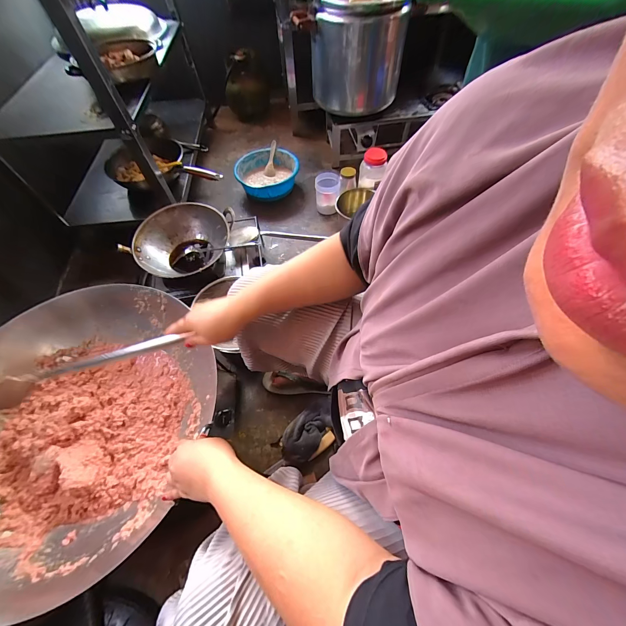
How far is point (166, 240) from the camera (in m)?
0.868
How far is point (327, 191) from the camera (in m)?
1.146
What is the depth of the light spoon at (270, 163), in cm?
130.4
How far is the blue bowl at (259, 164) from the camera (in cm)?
129.6
